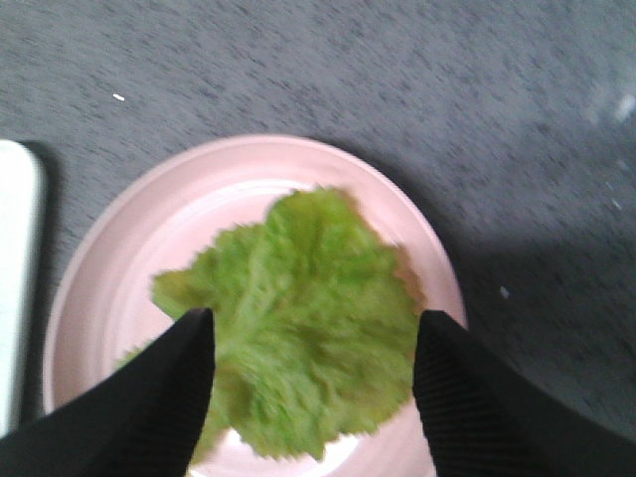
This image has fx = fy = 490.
The gripper's remaining advance to be level with the pink plate is six inches.
Relative to my fingers, the pink plate is on my left.
